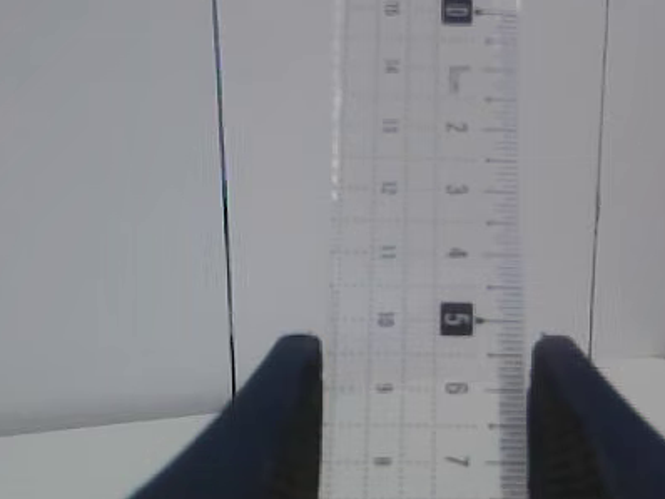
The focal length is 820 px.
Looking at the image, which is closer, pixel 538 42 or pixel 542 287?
pixel 538 42

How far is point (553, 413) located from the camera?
0.10 m

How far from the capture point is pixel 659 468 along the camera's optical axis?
8.2 cm

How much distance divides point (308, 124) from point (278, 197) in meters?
0.08

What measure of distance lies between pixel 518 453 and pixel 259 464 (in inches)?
1.83

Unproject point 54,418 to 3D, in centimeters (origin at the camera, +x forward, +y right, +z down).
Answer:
(85.9, -27.0, 16.3)

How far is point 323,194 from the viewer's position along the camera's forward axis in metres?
0.83

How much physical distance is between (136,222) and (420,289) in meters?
0.71

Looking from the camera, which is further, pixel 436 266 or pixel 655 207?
pixel 655 207

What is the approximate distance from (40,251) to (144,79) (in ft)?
0.62

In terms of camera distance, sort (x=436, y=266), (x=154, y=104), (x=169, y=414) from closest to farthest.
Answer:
(x=436, y=266) → (x=154, y=104) → (x=169, y=414)

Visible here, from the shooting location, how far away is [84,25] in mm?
749

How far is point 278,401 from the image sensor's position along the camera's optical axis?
0.10m

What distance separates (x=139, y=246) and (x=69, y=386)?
0.16m

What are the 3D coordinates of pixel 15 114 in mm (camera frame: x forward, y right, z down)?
(764, -282, -123)

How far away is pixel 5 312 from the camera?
817 mm

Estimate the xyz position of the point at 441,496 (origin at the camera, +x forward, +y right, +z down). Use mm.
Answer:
(116, 15, 34)

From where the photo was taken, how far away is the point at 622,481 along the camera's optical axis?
0.262 feet

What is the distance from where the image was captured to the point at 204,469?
87 mm

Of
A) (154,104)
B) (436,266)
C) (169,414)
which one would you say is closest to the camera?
(436,266)

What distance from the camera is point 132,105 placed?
77.4 cm

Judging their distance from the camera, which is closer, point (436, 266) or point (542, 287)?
point (436, 266)

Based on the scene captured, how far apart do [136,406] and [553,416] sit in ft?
2.66
